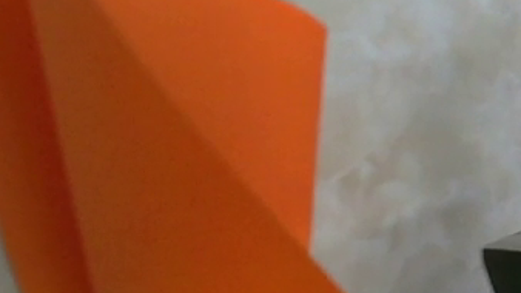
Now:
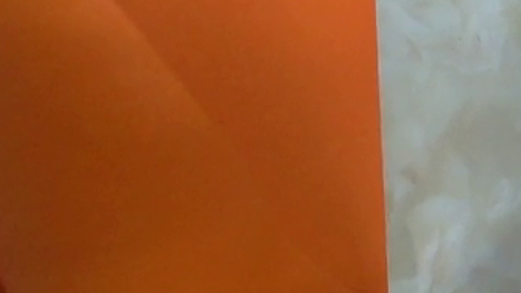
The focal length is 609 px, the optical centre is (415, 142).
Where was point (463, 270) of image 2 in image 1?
[417, 244]
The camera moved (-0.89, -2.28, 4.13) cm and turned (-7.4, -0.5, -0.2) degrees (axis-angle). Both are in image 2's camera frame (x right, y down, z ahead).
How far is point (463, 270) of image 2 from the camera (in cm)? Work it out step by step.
Same point in image 1: (417, 244)
Lens distortion: small
Without the rotation = (417, 244) rotated by (7.4, 0.5, 0.2) degrees = (422, 164)
Disparity in y = 164 − 270 = -106 px
Pixels from centre = 164 − 142 = 22 px
Depth = (focal length × move down − pixels from centre × move ahead) / disparity = (609 × (-2.28) − 22 × 4.13) / (-106) = (-1388.52 − 90.86) / (-106) = -1479.38 / (-106) = 14.0 cm
